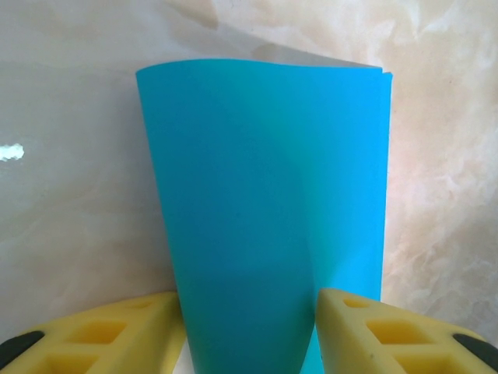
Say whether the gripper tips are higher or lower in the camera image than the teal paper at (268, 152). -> The gripper tips are lower in the camera image.
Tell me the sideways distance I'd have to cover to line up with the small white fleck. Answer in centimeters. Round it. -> Something like 5 cm to the left.
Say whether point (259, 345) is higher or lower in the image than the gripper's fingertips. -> Point (259, 345) is lower in the image.
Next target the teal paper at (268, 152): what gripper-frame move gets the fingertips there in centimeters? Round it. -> Travel 1 cm to the right, 4 cm up and 1 cm forward.
